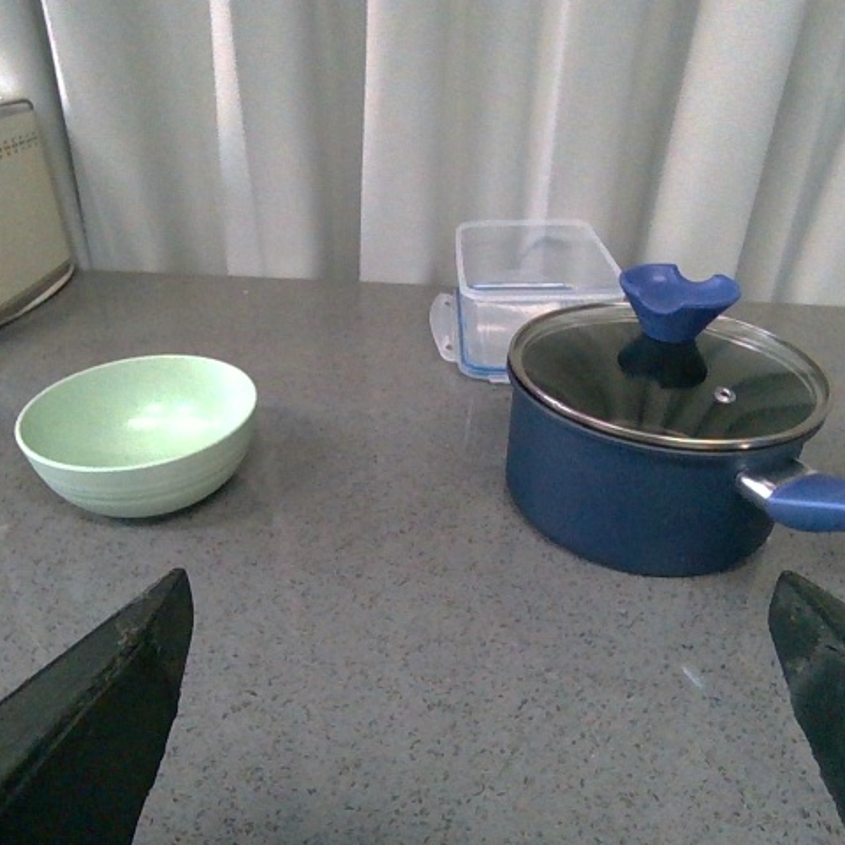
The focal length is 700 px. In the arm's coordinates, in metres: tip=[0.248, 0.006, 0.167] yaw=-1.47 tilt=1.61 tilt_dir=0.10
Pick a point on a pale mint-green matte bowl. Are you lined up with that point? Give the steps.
Pale mint-green matte bowl: at (134, 435)
Going straight down, the gripper lands: below the image
Error right in the image ≈ -0.196 m
Error up in the image ≈ 0.329 m
Image right, in the arm's axes = (cos(yaw), sin(yaw)) = (cos(-1.47), sin(-1.47)) = (0.101, -0.995)
Image up, in the arm's axes = (-sin(yaw), cos(yaw)) = (0.995, 0.101)
Move = error right × image right + error up × image up = -0.196 × (0.101, -0.995) + 0.329 × (0.995, 0.101) = (0.308, 0.228) m
Target = tip + move = (0.248, 0.006) + (0.308, 0.228) = (0.556, 0.234) m
Distance to move = √(0.308² + 0.228²) = 0.383 m
Lined up (within 0.02 m)? 0.383 ≥ 0.02, so no
